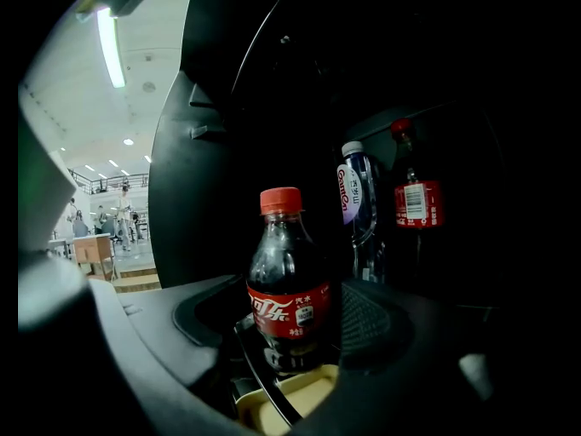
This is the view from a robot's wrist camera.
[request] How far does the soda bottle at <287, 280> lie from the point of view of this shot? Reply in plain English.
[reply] In camera coordinates, the soda bottle at <287, 280> has a depth of 7.2 cm.
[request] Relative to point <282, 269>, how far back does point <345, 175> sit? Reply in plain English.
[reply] Point <345, 175> is farther from the camera than point <282, 269> by 7.5 cm.
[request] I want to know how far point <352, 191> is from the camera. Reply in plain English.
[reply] The z-distance from the camera to point <352, 191> is 14.7 cm.
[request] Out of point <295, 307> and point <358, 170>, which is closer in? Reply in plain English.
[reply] Looking at point <295, 307> and point <358, 170>, what sits nearer the lens is point <295, 307>.
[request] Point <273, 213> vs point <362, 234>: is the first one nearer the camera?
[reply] Yes.
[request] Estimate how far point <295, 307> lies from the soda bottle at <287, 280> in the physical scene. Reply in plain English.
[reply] The real-world distance between the soda bottle at <287, 280> and point <295, 307> is approximately 1.8 cm.
